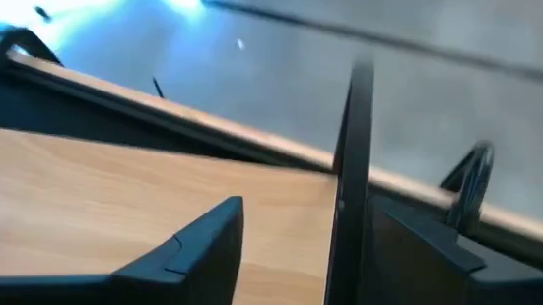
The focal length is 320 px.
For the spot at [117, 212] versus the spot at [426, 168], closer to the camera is the spot at [117, 212].
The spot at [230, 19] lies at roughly 1.97 m from the camera.
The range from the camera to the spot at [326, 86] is 1.62 m.
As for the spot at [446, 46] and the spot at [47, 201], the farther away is the spot at [446, 46].
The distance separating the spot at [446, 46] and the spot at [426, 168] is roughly 0.79 m.
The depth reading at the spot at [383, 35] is 1.78 m.
